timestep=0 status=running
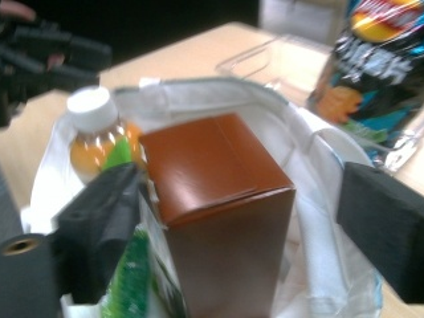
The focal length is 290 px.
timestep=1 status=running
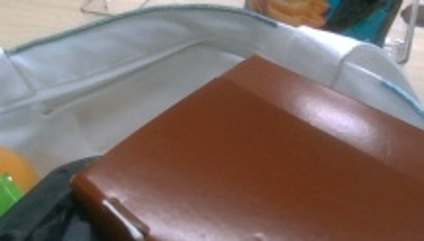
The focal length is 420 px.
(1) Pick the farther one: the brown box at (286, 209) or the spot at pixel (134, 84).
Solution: The spot at pixel (134, 84).
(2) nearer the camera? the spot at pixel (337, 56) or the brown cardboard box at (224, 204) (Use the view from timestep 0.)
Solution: The brown cardboard box at (224, 204).
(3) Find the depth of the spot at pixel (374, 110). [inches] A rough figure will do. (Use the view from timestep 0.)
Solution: Approx. 12 inches.
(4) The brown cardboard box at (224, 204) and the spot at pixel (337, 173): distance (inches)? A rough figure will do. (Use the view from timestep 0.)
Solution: Approx. 4 inches.
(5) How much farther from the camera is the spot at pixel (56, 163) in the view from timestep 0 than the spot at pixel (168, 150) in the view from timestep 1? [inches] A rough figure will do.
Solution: 7 inches.
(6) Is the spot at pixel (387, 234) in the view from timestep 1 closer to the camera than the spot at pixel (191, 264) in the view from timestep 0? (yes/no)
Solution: Yes.
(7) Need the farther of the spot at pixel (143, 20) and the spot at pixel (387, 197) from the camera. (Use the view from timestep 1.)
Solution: The spot at pixel (143, 20).
